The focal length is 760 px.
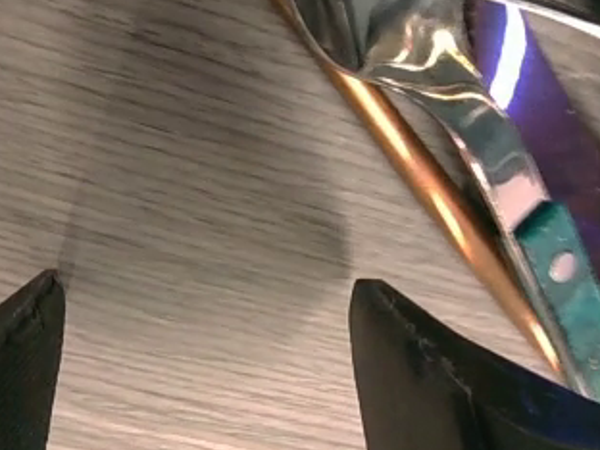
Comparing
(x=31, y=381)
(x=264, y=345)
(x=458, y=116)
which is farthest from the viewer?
(x=264, y=345)

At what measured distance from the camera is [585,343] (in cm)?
16.6

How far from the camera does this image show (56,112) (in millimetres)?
133

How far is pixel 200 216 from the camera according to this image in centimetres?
14.8

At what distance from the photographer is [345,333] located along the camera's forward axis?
0.550 feet

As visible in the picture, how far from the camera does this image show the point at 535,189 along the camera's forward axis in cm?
15.2

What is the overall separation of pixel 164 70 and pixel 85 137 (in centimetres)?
1.9

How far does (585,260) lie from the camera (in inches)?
6.28

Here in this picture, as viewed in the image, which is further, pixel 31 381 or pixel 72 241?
pixel 72 241

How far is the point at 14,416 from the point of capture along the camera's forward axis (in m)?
0.11

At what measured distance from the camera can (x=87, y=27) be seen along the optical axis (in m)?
0.13

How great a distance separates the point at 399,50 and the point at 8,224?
8.0 centimetres

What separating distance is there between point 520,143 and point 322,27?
47 mm

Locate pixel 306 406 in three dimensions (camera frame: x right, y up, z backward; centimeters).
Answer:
(0.1, -4.1, -17.5)

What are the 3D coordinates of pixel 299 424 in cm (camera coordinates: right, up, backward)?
(-0.1, -4.6, -17.7)

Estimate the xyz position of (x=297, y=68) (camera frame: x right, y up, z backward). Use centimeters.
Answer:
(-0.1, 2.9, -13.8)

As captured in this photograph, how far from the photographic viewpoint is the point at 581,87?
0.15 meters

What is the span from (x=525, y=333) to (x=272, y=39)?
0.285ft

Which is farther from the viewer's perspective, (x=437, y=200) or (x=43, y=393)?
(x=437, y=200)

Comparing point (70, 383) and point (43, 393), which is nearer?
point (43, 393)

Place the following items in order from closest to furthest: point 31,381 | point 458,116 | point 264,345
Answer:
1. point 31,381
2. point 458,116
3. point 264,345
